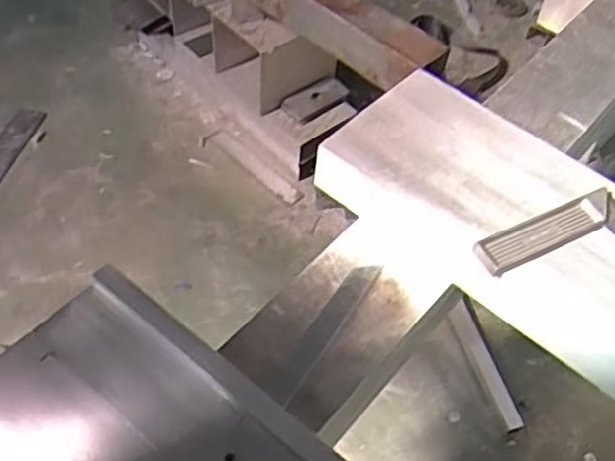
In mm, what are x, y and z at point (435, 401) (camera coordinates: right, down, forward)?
(202, 270, 1096)

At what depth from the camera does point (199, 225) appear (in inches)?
50.00

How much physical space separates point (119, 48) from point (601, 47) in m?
1.07

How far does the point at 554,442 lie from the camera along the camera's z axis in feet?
3.53

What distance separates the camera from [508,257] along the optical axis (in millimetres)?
534

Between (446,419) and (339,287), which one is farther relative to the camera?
(446,419)

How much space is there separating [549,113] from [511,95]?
4.4 cm

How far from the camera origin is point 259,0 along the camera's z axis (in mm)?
1191

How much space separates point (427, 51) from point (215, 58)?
53.1cm

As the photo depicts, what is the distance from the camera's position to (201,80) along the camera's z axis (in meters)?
1.50

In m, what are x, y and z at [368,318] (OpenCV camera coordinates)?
(0.049, 0.070, 0.556)

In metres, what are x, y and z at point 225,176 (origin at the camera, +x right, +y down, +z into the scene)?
(-0.161, -0.106, 1.359)

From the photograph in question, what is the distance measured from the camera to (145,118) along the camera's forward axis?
4.753 feet

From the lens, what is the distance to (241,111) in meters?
1.39

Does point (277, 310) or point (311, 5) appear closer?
point (277, 310)

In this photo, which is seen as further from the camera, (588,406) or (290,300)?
(588,406)

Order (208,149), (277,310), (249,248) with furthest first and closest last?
(208,149) > (249,248) > (277,310)

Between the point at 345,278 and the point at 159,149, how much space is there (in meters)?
0.91

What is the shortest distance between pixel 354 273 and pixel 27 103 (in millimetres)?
1124

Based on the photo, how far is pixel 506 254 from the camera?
0.53 m

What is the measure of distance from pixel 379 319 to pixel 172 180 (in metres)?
0.86

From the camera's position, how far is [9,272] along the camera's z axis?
1.16 m

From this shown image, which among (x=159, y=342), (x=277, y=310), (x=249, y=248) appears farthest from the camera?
(x=249, y=248)
